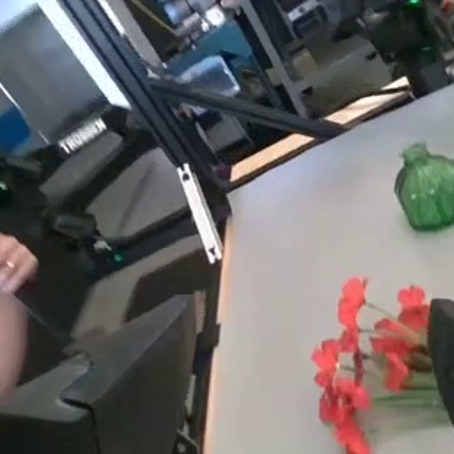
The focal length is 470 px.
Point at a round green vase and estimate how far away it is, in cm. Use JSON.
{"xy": [432, 189], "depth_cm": 44.3}
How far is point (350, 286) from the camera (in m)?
0.351
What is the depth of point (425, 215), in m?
0.455
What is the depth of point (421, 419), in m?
0.320
